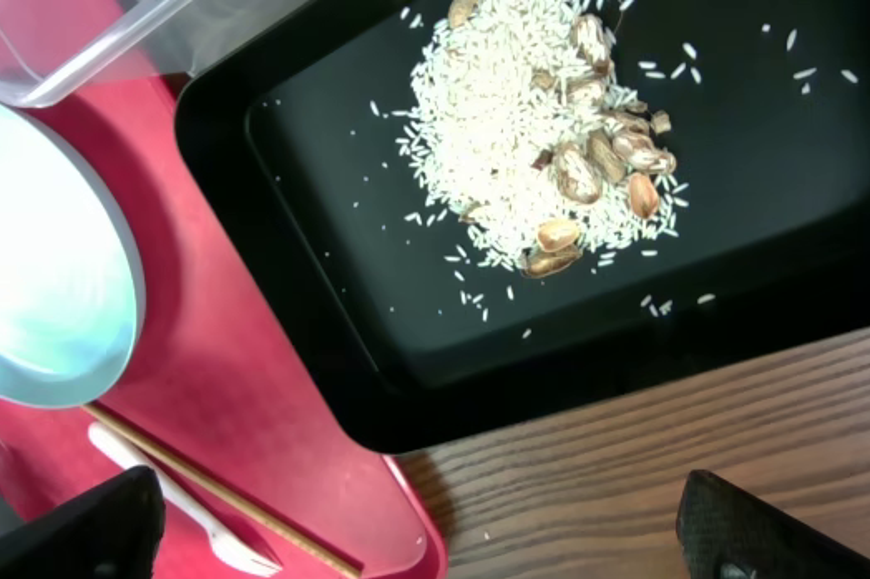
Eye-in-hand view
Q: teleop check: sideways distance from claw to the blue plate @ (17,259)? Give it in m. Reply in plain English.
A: The left/right displacement of the blue plate relative to the tool tip is 0.235 m to the left.
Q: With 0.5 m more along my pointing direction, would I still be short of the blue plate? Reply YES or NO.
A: NO.
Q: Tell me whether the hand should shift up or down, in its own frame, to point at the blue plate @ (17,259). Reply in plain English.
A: In the gripper's own frame, the vertical direction toward the blue plate @ (17,259) is down.
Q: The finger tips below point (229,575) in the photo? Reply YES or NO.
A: NO.
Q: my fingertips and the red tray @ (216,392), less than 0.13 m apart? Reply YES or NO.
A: NO.
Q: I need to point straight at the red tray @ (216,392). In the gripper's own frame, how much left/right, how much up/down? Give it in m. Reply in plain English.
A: The sideways and vertical offset from the gripper's axis to the red tray @ (216,392) is 0.122 m to the left and 0.112 m down.
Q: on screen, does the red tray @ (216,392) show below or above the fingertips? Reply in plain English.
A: The red tray @ (216,392) appears above the fingertips in the frame.
